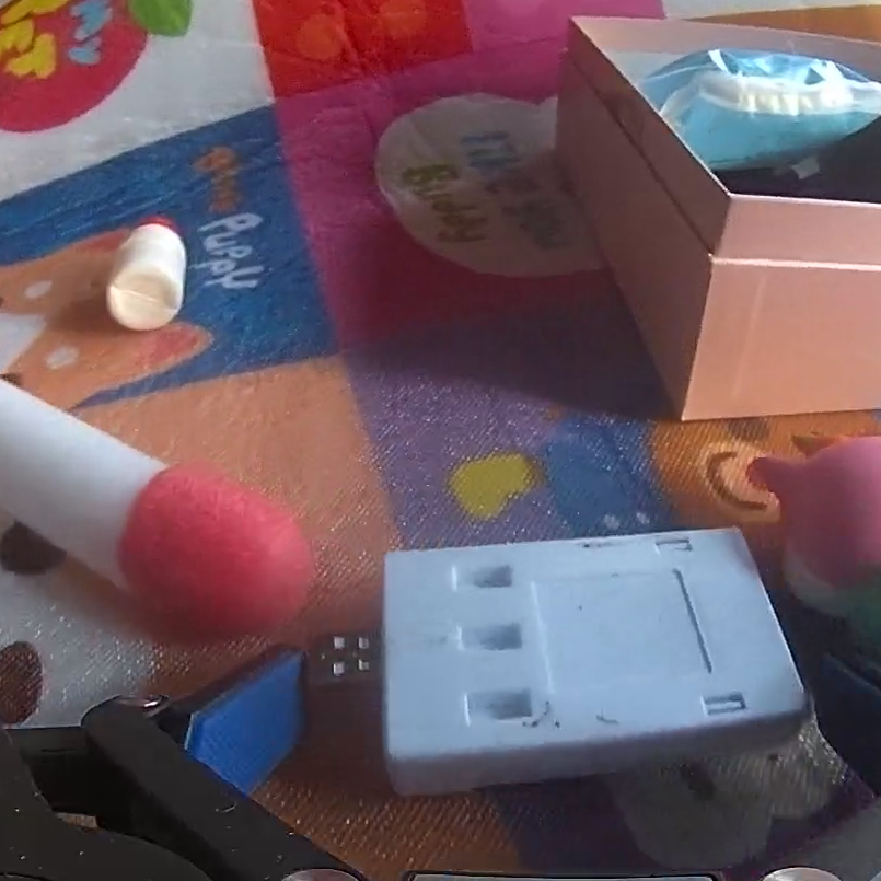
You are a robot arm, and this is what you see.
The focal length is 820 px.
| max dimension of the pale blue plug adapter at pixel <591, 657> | 7 cm. |
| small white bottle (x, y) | <148, 274> |
